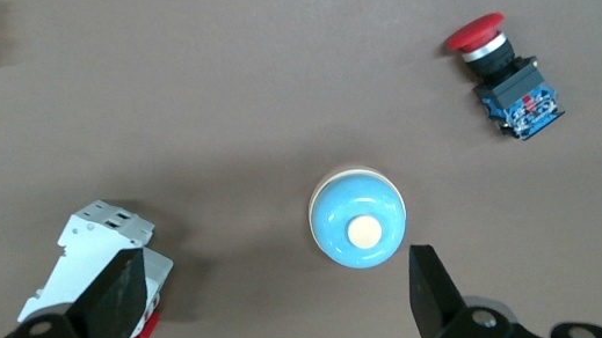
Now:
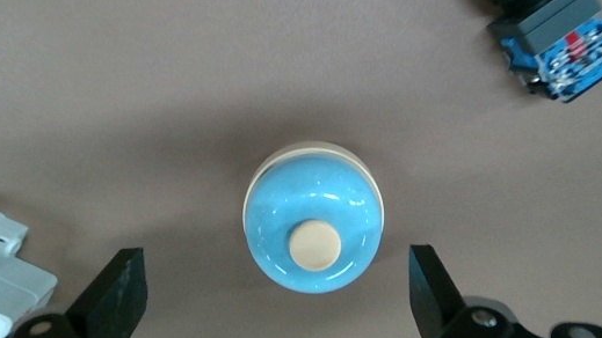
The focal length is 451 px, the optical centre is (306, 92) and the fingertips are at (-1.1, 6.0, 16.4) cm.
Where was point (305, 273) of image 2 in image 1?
[358, 251]
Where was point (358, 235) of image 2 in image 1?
[391, 225]
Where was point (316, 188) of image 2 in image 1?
[362, 196]
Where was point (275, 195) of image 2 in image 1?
[335, 200]
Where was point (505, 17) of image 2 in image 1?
[484, 84]
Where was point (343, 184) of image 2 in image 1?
[379, 193]
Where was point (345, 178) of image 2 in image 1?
[380, 189]
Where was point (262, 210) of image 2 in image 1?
[326, 210]
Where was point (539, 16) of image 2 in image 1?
[506, 85]
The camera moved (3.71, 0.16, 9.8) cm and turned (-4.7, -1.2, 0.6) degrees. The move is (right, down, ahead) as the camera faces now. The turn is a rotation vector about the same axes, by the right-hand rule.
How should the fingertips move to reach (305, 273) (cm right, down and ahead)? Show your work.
Match in image 1: (358, 251)
Lens distortion: small
Without the rotation = (358, 251) rotated by (4.7, 1.2, -0.6) degrees = (368, 210)
Parallax in x = 368 - 305 = 63 px
Pixels from centre = 368 - 306 = 62 px
Depth = (focal length * move right - pixels from centre * move ahead) / parallax = (451 * 3.71 - 62 * 9.8) / 63 = (1673.21 - 607.6) / 63 = 1065.61 / 63 = 16.9 cm
Right of the camera = (x - centre x) * depth / focal length = (305 - 306) * 16.9 / 451 = 0.0 cm
Down from the camera = (y - centre y) * depth / focal length = (273 - 92) * 16.9 / 451 = 6.8 cm
From the fingertips = (right, down, depth) - fingertips = (0.0, 6.8, 16.9) - (-1.1, 6.0, 16.4) = (1.1, 0.8, 0.5) cm
Would closing now pinch that exact spot? yes
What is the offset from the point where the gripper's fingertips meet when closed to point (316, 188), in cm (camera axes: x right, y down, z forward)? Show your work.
Match in image 1: (362, 196)
Lens distortion: small
Without the rotation = (362, 196) rotated by (4.7, 1.2, -0.6) degrees = (372, 157)
Parallax in x = 372 - 316 = 56 px
Pixels from centre = 372 - 306 = 66 px
Depth = (focal length * move right - pixels from centre * move ahead) / parallax = (451 * 3.71 - 66 * 9.8) / 56 = (1673.21 - 646.8) / 56 = 1026.41 / 56 = 18.3 cm
Right of the camera = (x - centre x) * depth / focal length = (316 - 306) * 18.3 / 451 = 0.4 cm
Down from the camera = (y - centre y) * depth / focal length = (188 - 92) * 18.3 / 451 = 3.9 cm
From the fingertips = (right, down, depth) - fingertips = (0.4, 3.9, 18.3) - (-1.1, 6.0, 16.4) = (1.5, -2.1, 1.9) cm
Would closing now pinch that exact spot? no
